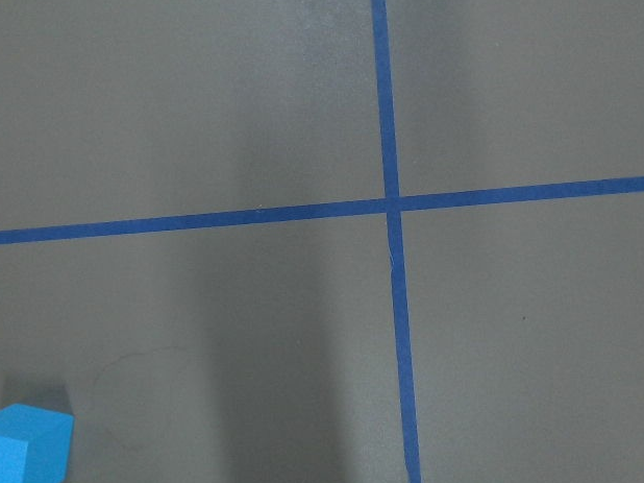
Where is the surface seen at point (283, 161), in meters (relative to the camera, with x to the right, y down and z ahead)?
(-0.027, -0.058, 0.344)

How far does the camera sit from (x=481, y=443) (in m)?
0.332

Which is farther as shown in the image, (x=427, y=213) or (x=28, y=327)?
(x=28, y=327)

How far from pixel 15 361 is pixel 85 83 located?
0.216 meters

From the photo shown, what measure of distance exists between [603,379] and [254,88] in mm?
314

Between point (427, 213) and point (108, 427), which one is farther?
point (108, 427)

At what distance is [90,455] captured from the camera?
1.173ft

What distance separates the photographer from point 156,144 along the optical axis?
0.352 m

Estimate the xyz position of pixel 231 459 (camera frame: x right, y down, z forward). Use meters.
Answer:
(-0.065, 0.157, 0.349)

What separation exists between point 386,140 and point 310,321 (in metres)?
0.139

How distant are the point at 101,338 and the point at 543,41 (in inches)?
14.91

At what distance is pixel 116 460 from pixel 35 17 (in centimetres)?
33.9

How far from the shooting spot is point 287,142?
1.127 ft

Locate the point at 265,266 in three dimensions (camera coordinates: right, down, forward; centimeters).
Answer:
(-4.1, 1.8, 34.6)

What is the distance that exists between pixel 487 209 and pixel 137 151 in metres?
0.255

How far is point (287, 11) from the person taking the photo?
0.343m

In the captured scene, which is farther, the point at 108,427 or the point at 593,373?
the point at 108,427

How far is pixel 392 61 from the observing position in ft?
1.103

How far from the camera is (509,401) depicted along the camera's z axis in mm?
331

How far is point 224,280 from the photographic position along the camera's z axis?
0.349 metres

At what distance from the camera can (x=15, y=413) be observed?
1.127 feet
